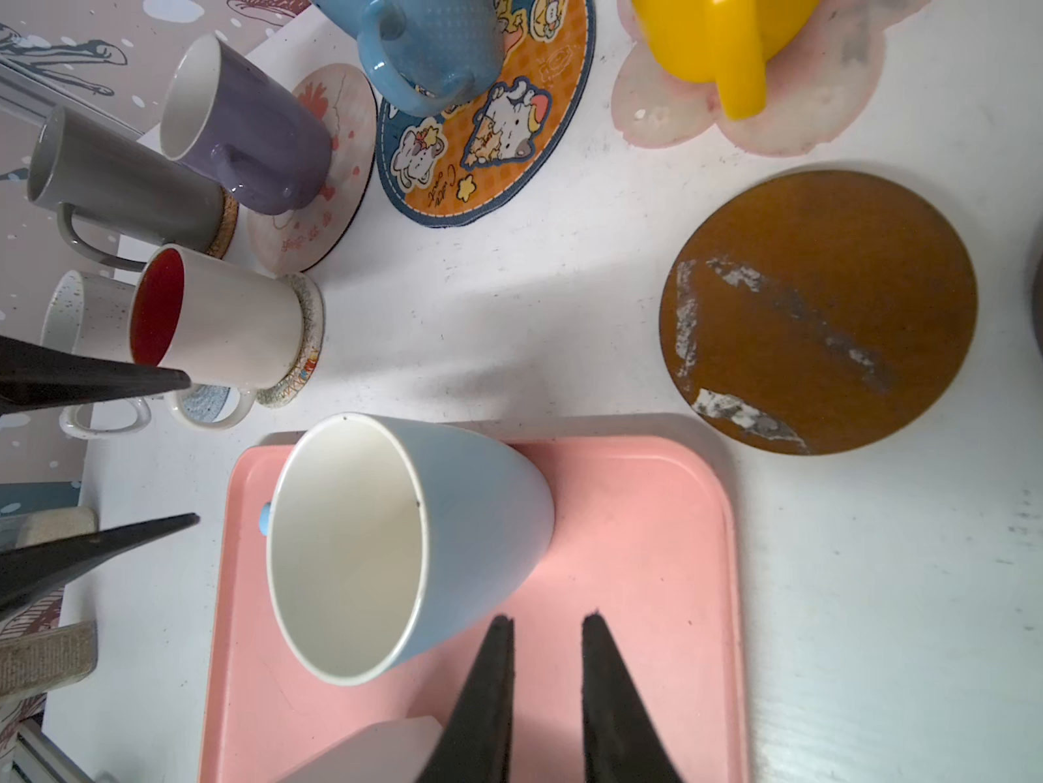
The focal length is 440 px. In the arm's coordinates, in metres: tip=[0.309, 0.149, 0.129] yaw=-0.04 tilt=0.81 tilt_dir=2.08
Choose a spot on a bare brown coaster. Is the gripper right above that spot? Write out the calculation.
Bare brown coaster: at (819, 297)
Going straight down, the gripper lands at: (672, 560)
Gap right in the picture: about 0.064 m
Gap up in the picture: about 0.099 m
Picture right, in the arm's axes = (cos(yaw), sin(yaw)) = (cos(-0.04), sin(-0.04)) = (0.999, -0.040)
Picture up, in the arm's axes = (-sin(yaw), cos(yaw)) = (0.040, 0.999)
Move = gap right * picture right + gap up * picture up = 0.064 * (0.999, -0.040) + 0.099 * (0.040, 0.999) = (0.068, 0.096) m
Goal = tip + move = (0.309, 0.149) + (0.068, 0.096) = (0.377, 0.245) m
Length of the move = sqrt(0.068^2 + 0.096^2) = 0.118 m
Lined up (within 0.02 m)? 0.118 >= 0.02, so no
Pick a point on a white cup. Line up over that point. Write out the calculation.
White cup: at (216, 316)
Going straight down, the gripper lands at: (672, 560)
Gap right in the picture: about -0.272 m
Gap up in the picture: about 0.128 m
Picture right, in the arm's axes = (cos(yaw), sin(yaw)) = (cos(-0.04), sin(-0.04)) = (0.999, -0.040)
Picture up, in the arm's axes = (-sin(yaw), cos(yaw)) = (0.040, 0.999)
Move = gap right * picture right + gap up * picture up = -0.272 * (0.999, -0.040) + 0.128 * (0.040, 0.999) = (-0.267, 0.139) m
Goal = tip + move = (0.309, 0.149) + (-0.267, 0.139) = (0.042, 0.288) m
Length of the move = sqrt((-0.267)^2 + 0.139^2) = 0.301 m
Lined up before the move (within 0.02 m)? 0.301 >= 0.02, so no
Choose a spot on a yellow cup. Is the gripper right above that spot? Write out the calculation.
Yellow cup: at (715, 42)
Going straight down, the gripper lands at: (672, 560)
Gap right in the picture: about 0.038 m
Gap up in the picture: about 0.164 m
Picture right, in the arm's axes = (cos(yaw), sin(yaw)) = (cos(-0.04), sin(-0.04)) = (0.999, -0.040)
Picture up, in the arm's axes = (-sin(yaw), cos(yaw)) = (0.040, 0.999)
Move = gap right * picture right + gap up * picture up = 0.038 * (0.999, -0.040) + 0.164 * (0.040, 0.999) = (0.045, 0.162) m
Goal = tip + move = (0.309, 0.149) + (0.045, 0.162) = (0.354, 0.311) m
Length of the move = sqrt(0.045^2 + 0.162^2) = 0.168 m
Lined up (within 0.02 m)? 0.168 >= 0.02, so no
